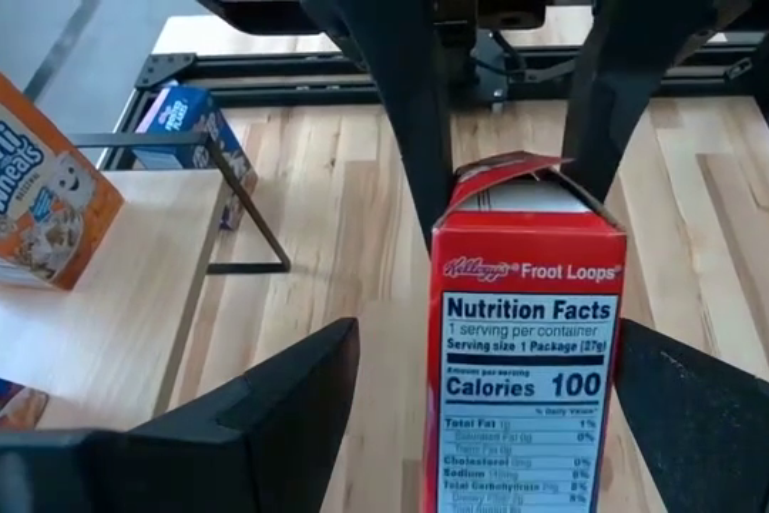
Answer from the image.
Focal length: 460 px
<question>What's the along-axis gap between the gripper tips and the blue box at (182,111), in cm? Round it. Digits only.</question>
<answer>31</answer>
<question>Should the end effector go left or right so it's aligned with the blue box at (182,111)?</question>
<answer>left</answer>
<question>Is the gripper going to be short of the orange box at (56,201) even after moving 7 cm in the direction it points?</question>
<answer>yes</answer>
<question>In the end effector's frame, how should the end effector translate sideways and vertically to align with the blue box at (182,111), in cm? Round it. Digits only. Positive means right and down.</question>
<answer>-23, -4</answer>
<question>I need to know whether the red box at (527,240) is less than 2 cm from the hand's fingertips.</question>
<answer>no</answer>
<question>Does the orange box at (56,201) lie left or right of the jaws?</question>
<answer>left</answer>
